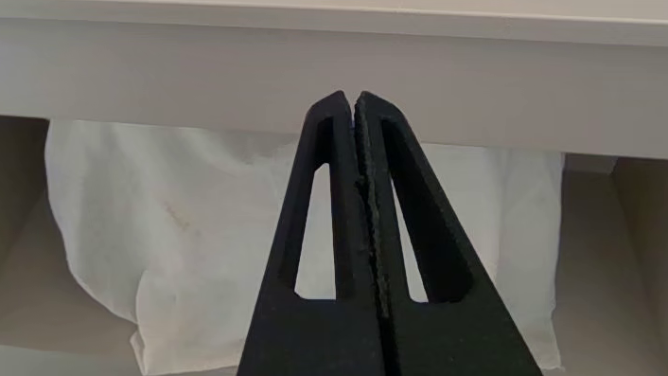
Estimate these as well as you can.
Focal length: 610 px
shallower of the spot at (70, 143) and the spot at (667, 264): The spot at (70, 143)
distance camera to the spot at (624, 295): 760 mm
farther one between the spot at (579, 136) and the spot at (37, 320): The spot at (37, 320)
the spot at (218, 66) distance from viewpoint: 348 mm
the spot at (624, 295) distance from the spot at (218, 66): 615 mm
the spot at (233, 308) z-depth: 674 mm
measured distance the spot at (70, 143) to the spot at (579, 136): 440 mm
